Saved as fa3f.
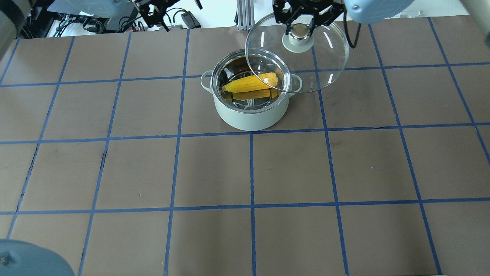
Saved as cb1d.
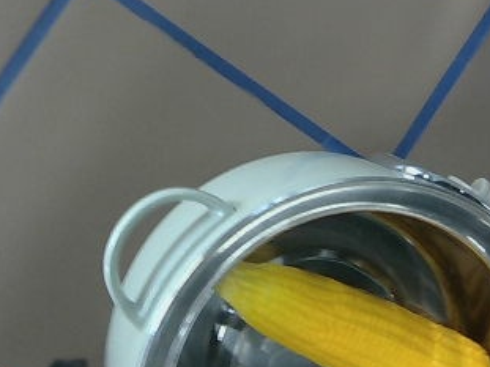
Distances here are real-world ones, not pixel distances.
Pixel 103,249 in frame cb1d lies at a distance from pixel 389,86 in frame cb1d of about 22.1 centimeters.
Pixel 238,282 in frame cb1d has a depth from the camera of 40.7 centimeters.
